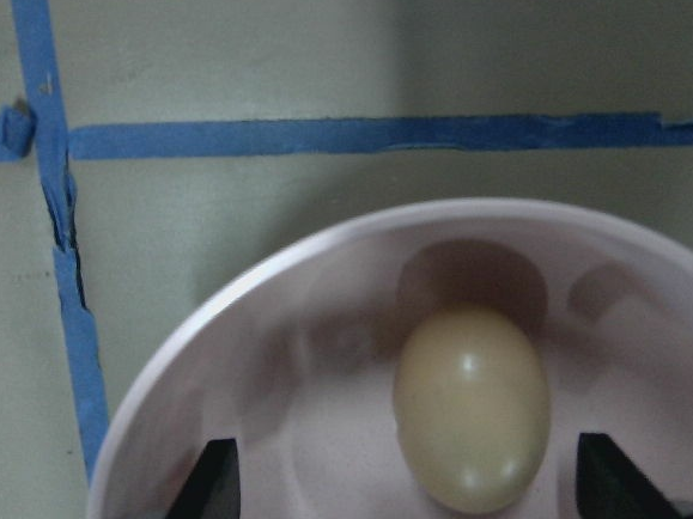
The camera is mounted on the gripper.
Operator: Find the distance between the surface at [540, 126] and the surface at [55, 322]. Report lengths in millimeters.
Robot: 157
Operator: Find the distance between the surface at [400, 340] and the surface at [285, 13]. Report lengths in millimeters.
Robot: 99
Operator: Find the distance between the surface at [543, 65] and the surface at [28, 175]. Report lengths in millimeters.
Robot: 150
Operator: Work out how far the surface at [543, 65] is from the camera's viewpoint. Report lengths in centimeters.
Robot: 15.4
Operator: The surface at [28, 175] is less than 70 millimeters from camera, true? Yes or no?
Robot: no
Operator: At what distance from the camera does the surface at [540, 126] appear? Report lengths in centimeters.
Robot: 15.8
